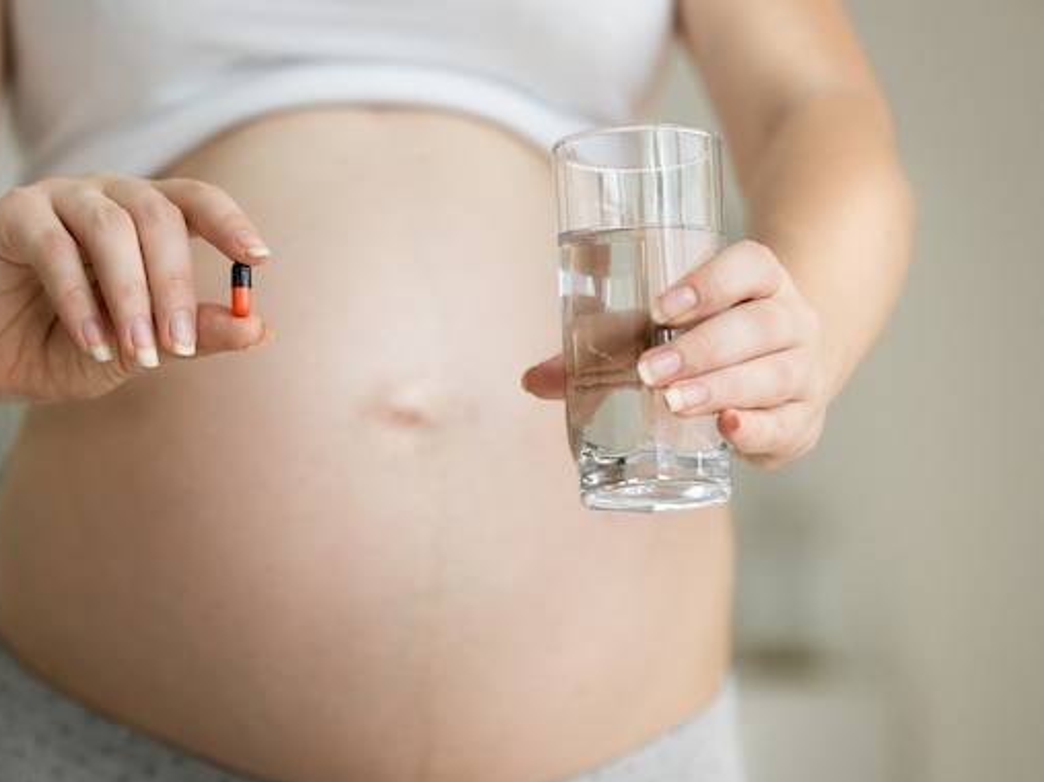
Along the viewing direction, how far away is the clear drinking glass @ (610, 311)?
34 inches.
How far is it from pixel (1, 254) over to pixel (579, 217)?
8 inches.
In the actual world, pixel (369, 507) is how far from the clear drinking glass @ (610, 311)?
10 inches.
